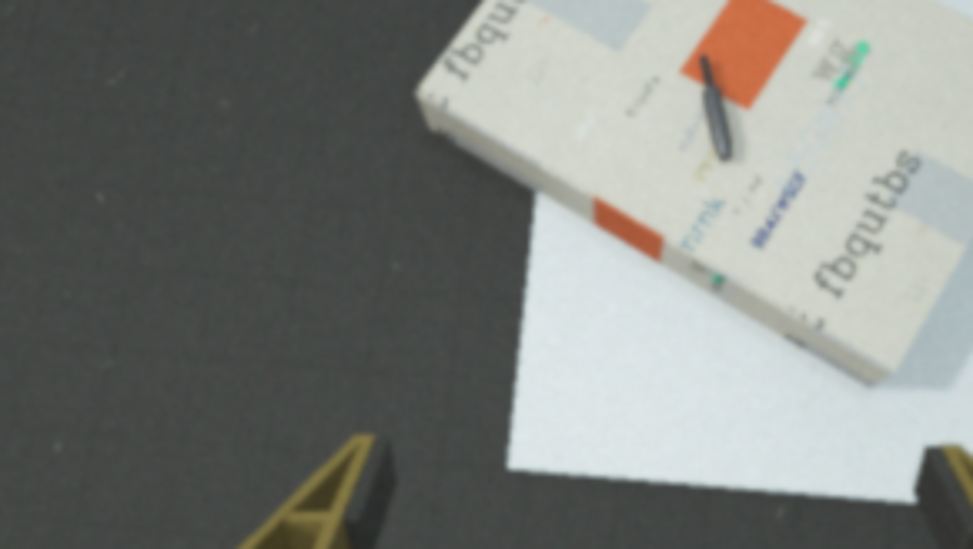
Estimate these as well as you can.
- What's the horizontal offset of the book from the tool tip in this view? Use a full sentence.
- Measured sideways from the fingers, the position of the book is 62 mm to the right.
- what's the forward distance to the plug from the fingertips along the approach axis
Use a full sentence.
- To be level with the plug, the gripper must still advance 187 mm.
- How far in front of the end effector tip, along its axis, is the book? Use a full sentence.
- Looking down the gripper's axis, the fingertips are behind the book by 199 mm.
- Tell me which way, left or right, the TCP should go for the plug. Use a full sentence.
- Relative to the end effector, the plug falls on the right.
